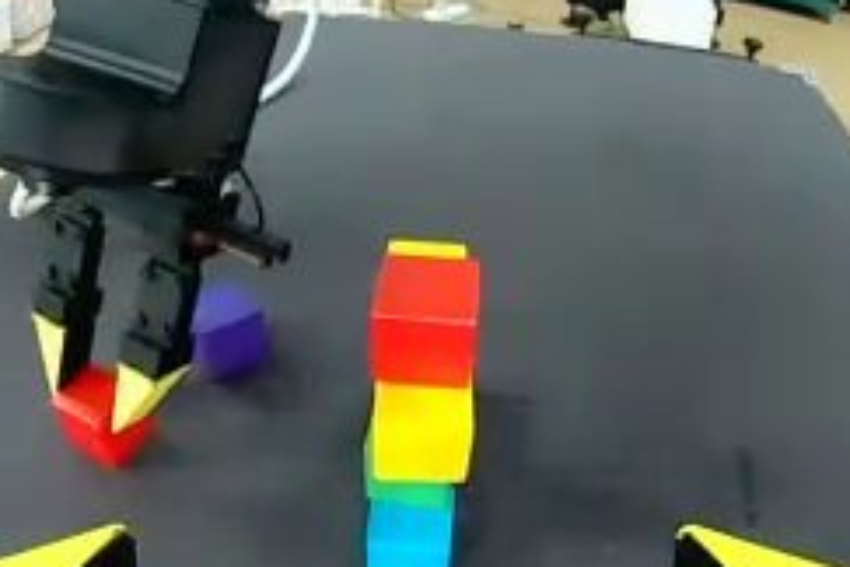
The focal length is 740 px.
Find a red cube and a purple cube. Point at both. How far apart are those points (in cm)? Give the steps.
Red cube: at (428, 295), depth ≈ 22.0 cm
Purple cube: at (225, 320), depth ≈ 33.6 cm
Difference in the image plane ≈ 9.6 cm
Depth difference = 33.6 − 22.0 = 11.6 cm
Straight-line distance = √(difference in the image plane² + depth difference²) = √(9.6² + 11.6²) = 15.1 cm
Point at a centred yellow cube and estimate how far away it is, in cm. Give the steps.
Position in the image: (421, 425)
Edges: (372, 432), (473, 432)
Size in the image = 473 − 372 = 101 px
Real size ≈ 3.2 cm
Depth = focal length × real size ÷ size in the image = 740 × 3.2 ÷ 101 = 23.4 cm
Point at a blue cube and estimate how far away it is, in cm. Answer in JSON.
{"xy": [404, 540], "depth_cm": 25.4}
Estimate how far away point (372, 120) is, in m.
0.554
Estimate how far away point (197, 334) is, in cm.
32.9
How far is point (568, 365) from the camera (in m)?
0.362
